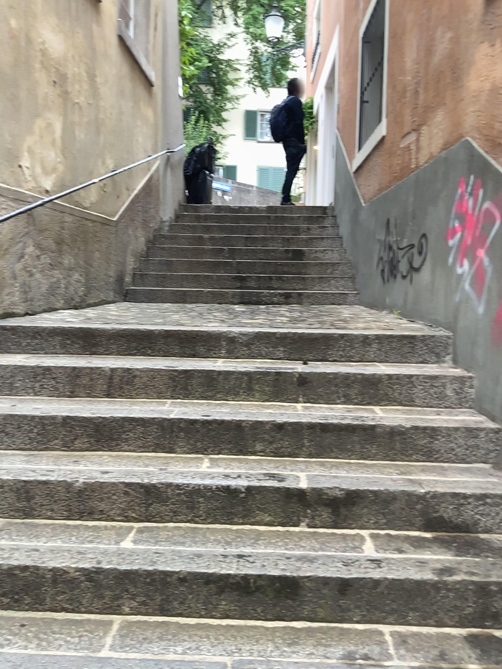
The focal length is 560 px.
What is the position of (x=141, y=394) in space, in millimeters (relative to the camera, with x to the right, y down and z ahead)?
(-503, 312, 2568)

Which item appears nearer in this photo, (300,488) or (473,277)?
(300,488)

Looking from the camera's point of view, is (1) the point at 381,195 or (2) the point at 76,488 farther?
(1) the point at 381,195

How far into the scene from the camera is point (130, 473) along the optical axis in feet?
6.93

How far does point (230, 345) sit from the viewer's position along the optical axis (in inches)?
114

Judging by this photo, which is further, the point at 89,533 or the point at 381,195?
the point at 381,195

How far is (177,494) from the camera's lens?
204 cm

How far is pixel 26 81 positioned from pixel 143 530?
2.80m

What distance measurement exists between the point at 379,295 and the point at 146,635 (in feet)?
10.4

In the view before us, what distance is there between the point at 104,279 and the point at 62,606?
3.39 metres

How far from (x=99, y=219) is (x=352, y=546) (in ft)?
11.7

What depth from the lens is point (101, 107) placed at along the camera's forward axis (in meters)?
4.74

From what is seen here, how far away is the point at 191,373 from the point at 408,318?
5.07ft

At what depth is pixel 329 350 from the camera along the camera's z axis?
2842mm

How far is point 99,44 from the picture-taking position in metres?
4.62

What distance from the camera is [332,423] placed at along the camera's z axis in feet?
7.72

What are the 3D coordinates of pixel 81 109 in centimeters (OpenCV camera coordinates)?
(-130, -167, 427)

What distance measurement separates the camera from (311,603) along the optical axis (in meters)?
1.72

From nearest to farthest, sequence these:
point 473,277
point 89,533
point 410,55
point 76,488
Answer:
1. point 89,533
2. point 76,488
3. point 473,277
4. point 410,55

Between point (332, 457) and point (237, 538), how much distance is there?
53cm

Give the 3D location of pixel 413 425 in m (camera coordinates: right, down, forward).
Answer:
(0.69, 0.42, 2.34)

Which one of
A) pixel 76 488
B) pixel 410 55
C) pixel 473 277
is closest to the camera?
pixel 76 488

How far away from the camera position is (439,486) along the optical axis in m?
2.03
